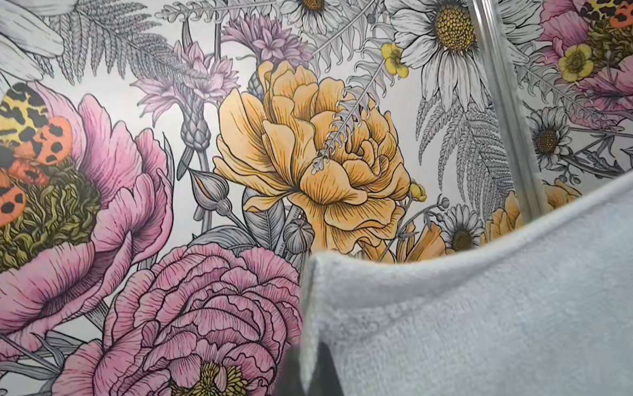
**Tell me: the spot at pixel (x=453, y=162) or the spot at pixel (x=129, y=88), which is nearer the camera? Answer in a sentence.**
The closer one is the spot at pixel (x=129, y=88).

**How far into the scene is the spot at pixel (x=250, y=68), counting from the camera in centimetres? Tell me briefly.**
Approximately 53 centimeters.

**Find the distance between the spot at pixel (x=361, y=162) and the camera. (Unit: centimetres) Answer in a sentence.**
It's about 62 centimeters away.

**Tell me if the spot at pixel (x=379, y=334) is beyond 7.2 centimeters from the camera. Return a boolean.**
True

